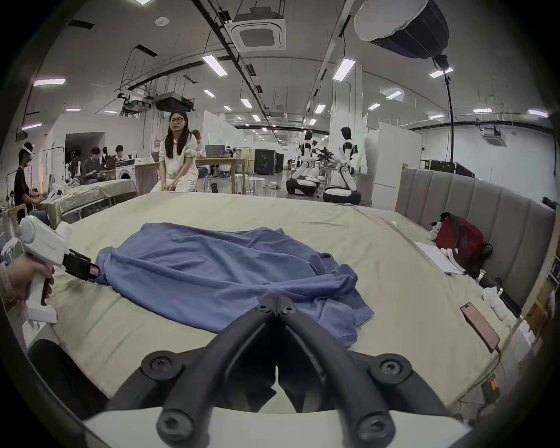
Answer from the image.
Find the distance between the point at (169, 346) and the camera. Reply in plain English. That's 0.5ft.
What distance is the point at (254, 116) from the camera at? Reply in plain English. That's 23.3ft.
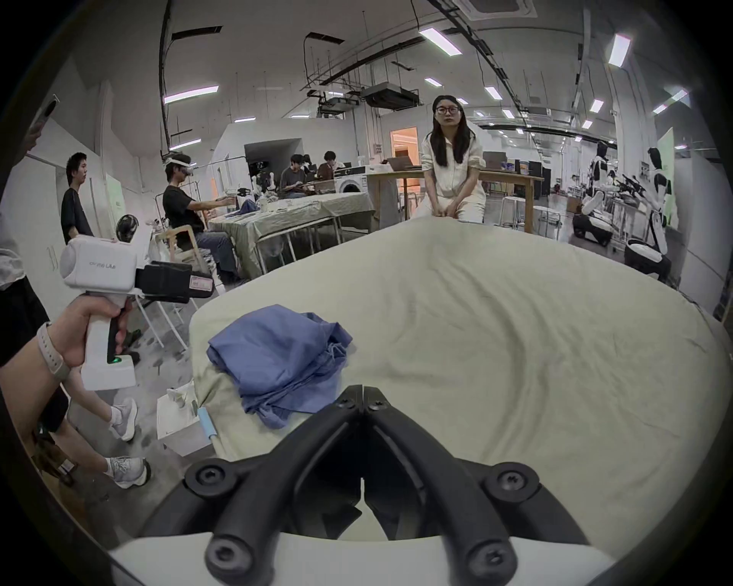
Find the distance between the point at (323, 168) and the camera. Reply in plain English. That's 9.0ft.
What distance is the point at (335, 294) from the camera at? Reply in plain English. That's 1.6ft.
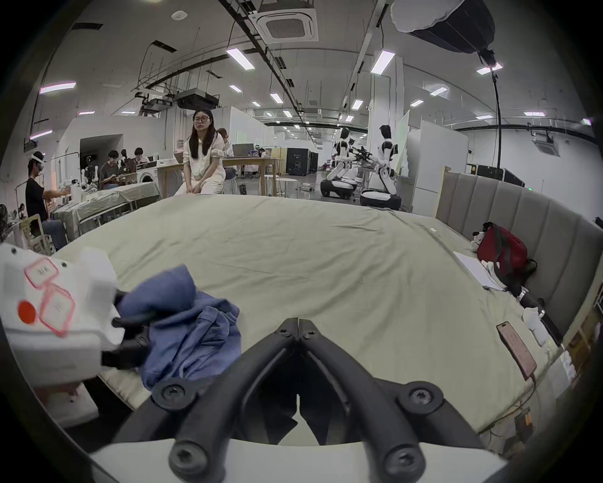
Find the distance between the point at (342, 291) and the camera. Reply in plain English. That's 1.1ft.
What distance is the point at (185, 360) from the camera at? Reply in plain English. That's 0.5ft.
